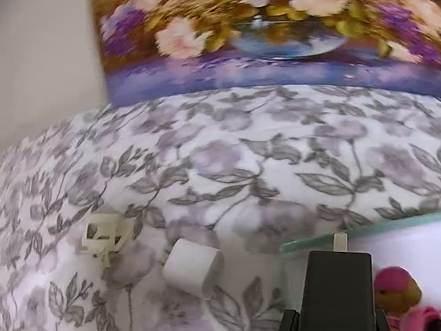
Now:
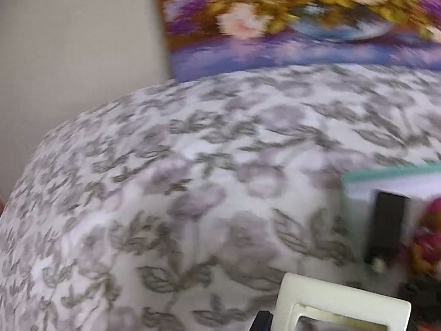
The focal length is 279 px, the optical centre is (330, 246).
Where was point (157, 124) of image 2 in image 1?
[91, 162]
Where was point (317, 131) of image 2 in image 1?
[254, 178]
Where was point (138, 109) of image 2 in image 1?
[75, 140]
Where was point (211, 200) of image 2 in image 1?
[142, 266]
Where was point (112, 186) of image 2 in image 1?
[48, 239]
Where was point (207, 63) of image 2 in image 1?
[143, 87]
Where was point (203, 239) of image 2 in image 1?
[138, 314]
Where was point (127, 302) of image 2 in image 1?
out of view
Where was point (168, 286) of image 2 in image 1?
out of view
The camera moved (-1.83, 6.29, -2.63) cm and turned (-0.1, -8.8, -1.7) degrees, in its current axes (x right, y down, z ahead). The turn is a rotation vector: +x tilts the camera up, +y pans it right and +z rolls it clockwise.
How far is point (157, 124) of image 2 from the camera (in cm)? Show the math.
In image 1: (91, 162)
Lens distortion: too large to triangulate
Estimated depth ≈ 34.2 cm
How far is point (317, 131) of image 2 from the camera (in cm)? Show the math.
In image 1: (254, 178)
Lens distortion: too large to triangulate
Estimated depth ≈ 31.4 cm
